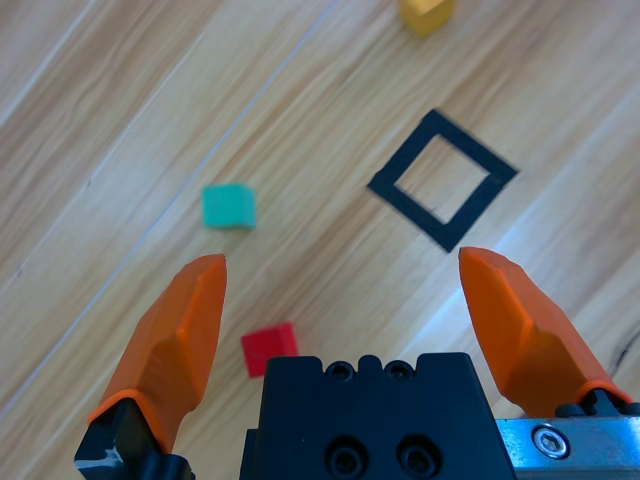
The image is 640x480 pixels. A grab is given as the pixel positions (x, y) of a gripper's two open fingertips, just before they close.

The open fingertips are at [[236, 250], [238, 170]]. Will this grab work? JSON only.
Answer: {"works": true}

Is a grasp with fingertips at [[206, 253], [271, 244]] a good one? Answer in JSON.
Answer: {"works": false, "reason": "misses"}

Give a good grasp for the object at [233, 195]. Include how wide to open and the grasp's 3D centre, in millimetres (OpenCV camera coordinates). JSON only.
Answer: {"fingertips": [[230, 173], [236, 247]], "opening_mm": 77, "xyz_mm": [-88, -34, 405]}

